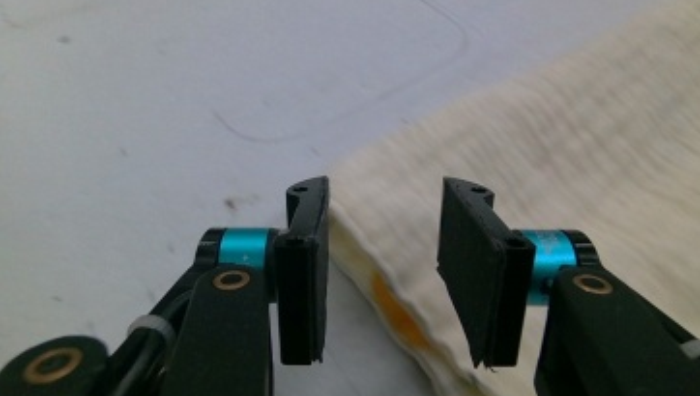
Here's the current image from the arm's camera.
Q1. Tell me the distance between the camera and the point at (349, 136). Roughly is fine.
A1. Somewhere near 18 cm.

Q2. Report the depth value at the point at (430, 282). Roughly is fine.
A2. Somewhere near 13 cm.

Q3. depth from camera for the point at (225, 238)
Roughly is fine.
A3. The depth is 8 cm.

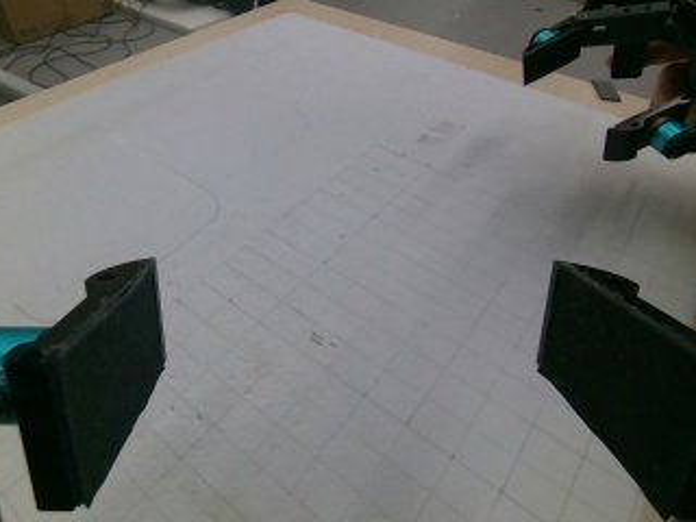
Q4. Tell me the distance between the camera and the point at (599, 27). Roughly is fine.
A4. Somewhere near 31 cm.

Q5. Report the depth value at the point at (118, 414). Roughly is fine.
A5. Somewhere near 7 cm.

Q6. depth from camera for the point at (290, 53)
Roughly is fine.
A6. The depth is 51 cm.

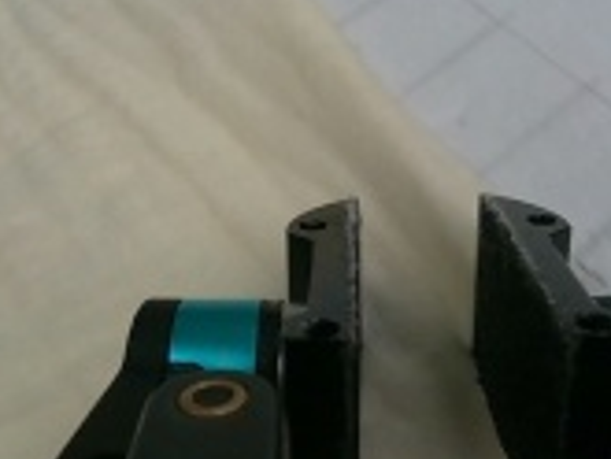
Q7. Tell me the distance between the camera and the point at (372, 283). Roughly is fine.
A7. Somewhere near 10 cm.

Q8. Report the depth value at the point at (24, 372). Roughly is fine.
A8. Somewhere near 12 cm.

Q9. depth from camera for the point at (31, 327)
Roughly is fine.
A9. The depth is 12 cm.

